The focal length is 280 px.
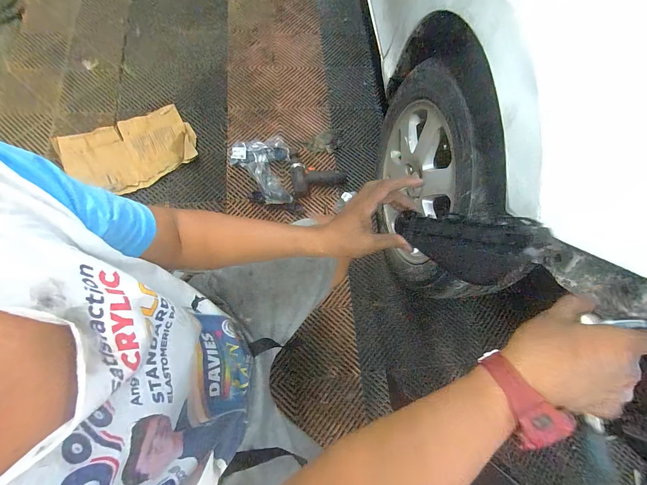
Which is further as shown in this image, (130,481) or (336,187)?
(336,187)

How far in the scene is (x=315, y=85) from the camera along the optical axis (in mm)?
1146

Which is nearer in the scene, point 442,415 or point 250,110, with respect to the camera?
point 442,415

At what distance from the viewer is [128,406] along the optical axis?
0.801 ft

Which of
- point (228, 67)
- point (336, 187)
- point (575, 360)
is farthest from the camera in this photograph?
point (228, 67)

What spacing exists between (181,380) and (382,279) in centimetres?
69.2

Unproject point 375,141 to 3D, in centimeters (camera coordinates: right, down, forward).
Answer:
(19.8, -38.4, 105.1)

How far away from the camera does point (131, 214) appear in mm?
315

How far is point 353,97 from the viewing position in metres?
1.16

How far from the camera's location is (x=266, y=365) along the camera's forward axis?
0.53 metres

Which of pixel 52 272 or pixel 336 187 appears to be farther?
pixel 336 187

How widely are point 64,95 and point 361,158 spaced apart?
45.83 inches

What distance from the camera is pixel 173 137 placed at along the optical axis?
0.97 m

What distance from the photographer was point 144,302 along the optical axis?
0.929 ft

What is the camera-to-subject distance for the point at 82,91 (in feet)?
3.45

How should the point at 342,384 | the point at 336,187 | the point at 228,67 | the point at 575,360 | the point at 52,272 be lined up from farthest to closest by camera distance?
the point at 228,67 → the point at 336,187 → the point at 342,384 → the point at 575,360 → the point at 52,272

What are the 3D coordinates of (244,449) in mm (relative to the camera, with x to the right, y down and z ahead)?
(-127, 332, 444)

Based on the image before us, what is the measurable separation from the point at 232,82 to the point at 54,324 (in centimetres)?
119.6

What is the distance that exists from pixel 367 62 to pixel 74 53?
115.4 centimetres

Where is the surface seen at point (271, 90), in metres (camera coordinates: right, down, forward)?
(-0.210, -0.616, 1.123)

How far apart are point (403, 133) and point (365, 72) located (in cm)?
59.2

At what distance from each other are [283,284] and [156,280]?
0.25 metres

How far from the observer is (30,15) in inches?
43.73
